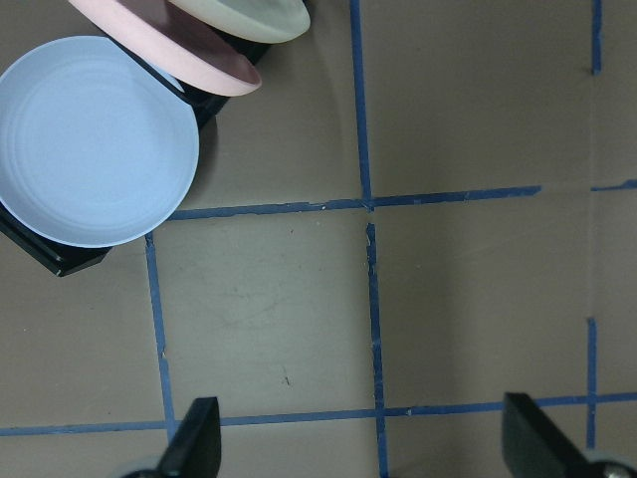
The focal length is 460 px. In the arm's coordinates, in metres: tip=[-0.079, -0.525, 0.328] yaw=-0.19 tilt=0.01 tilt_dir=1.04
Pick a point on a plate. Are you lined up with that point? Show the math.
Plate: pixel (101, 143)
Spot straight below the gripper: (334, 260)
Error right in the image ~ -0.235 m
Error up in the image ~ 0.130 m
Image right, in the arm's axes = (cos(yaw), sin(yaw)) = (cos(-0.19), sin(-0.19)) = (0.982, -0.189)
Image up, in the arm's axes = (-sin(yaw), cos(yaw)) = (0.189, 0.982)
Move = error right * image right + error up * image up = -0.235 * (0.982, -0.189) + 0.130 * (0.189, 0.982) = (-0.206, 0.172) m
Target = tip + move = (-0.079, -0.525) + (-0.206, 0.172) = (-0.285, -0.353) m
Distance to move = sqrt((-0.206)**2 + 0.172**2) = 0.268 m
Lined up (within 0.02 m)? 0.268 >= 0.02, so no
